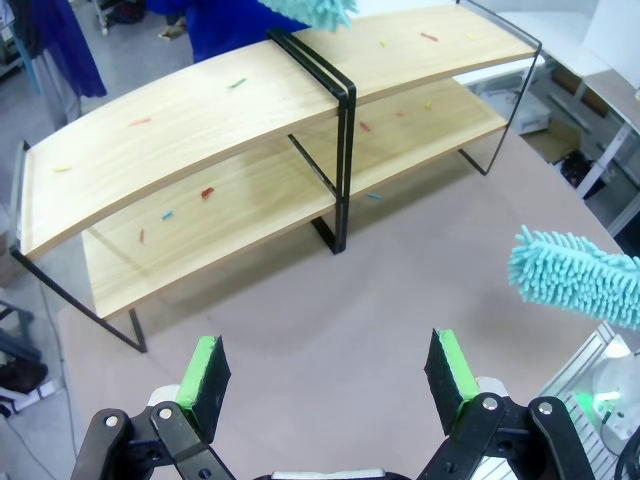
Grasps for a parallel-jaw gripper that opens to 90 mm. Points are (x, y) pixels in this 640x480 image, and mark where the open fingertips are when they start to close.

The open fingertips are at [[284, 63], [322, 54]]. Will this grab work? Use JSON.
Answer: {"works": true}

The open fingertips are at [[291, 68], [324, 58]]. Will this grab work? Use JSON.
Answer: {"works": true}

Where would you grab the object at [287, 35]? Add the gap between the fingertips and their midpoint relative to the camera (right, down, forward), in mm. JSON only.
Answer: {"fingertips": [[292, 78], [324, 51]], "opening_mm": 77, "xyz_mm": [-13, -232, 427]}

